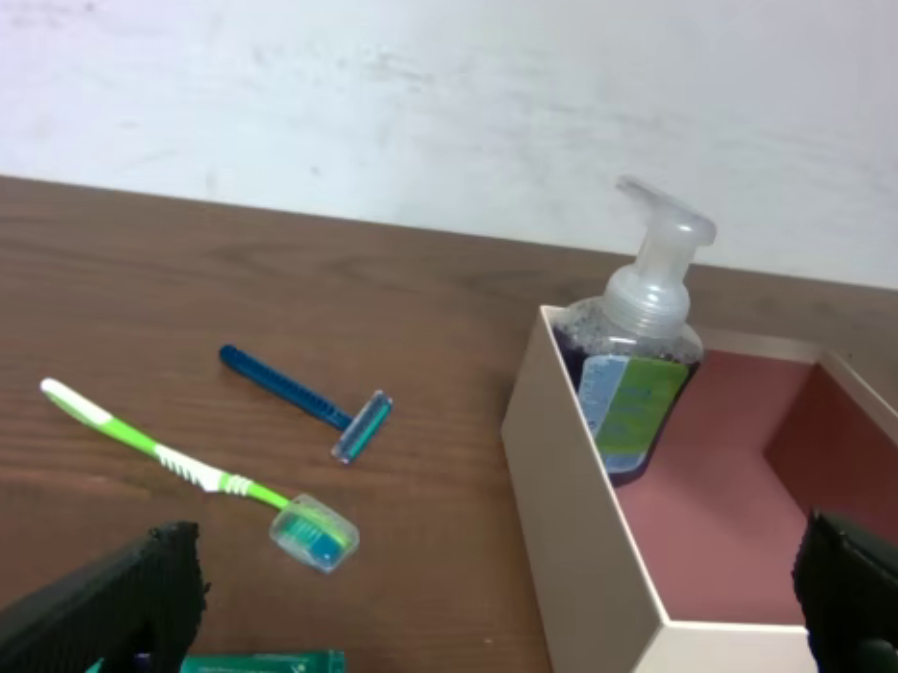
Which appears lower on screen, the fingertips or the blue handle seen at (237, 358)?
The fingertips.
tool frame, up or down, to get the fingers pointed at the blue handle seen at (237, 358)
Down.
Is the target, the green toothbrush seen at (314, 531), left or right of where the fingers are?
Left.
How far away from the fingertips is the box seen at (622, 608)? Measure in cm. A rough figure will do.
15 cm.
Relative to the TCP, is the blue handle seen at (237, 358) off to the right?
No.
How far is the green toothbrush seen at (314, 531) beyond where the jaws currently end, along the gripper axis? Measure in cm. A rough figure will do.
15 cm.
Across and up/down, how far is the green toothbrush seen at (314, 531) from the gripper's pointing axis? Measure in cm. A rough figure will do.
8 cm left, 14 cm down.
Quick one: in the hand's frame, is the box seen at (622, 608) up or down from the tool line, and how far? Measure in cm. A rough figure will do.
11 cm down.
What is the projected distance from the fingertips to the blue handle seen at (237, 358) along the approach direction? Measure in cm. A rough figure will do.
26 cm.
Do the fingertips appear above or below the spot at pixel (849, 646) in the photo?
Above.
